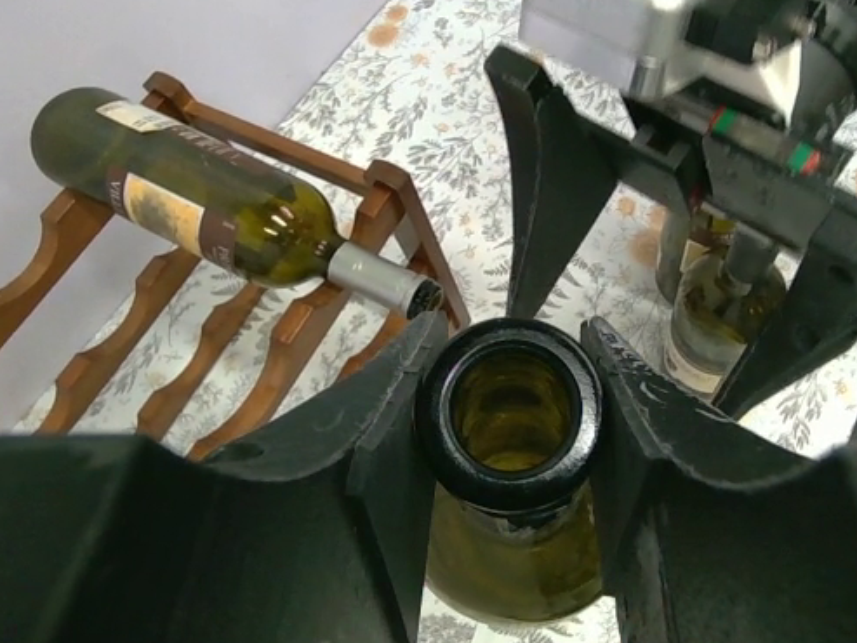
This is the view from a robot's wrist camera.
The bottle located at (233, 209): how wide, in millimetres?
roughly 70 mm
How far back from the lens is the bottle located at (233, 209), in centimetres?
roughly 41.2 cm
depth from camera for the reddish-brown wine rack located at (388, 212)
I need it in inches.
roughly 17.9 in
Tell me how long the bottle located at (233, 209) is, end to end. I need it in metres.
roughly 0.291 m
